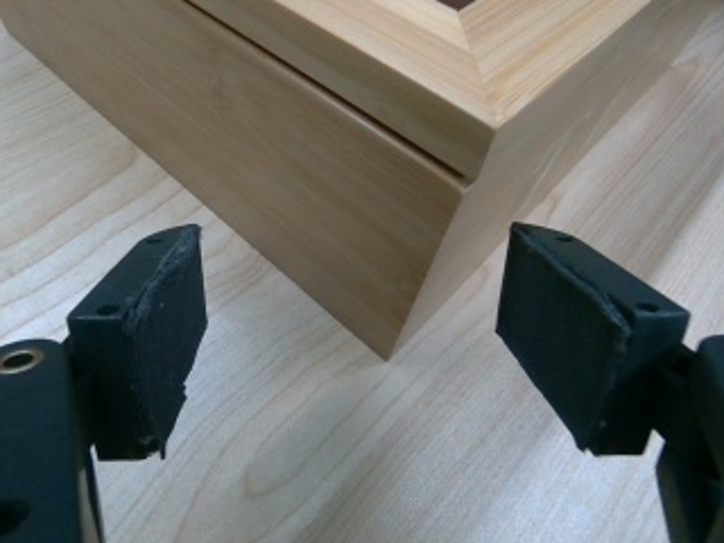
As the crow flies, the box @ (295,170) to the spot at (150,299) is 5.5 cm.
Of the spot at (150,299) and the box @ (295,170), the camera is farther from the box @ (295,170).
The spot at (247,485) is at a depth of 12.2 cm.
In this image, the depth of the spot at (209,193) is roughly 16.1 cm.
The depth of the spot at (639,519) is 13.4 cm.
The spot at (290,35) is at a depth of 9.4 cm.
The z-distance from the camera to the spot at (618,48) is 12.5 cm.
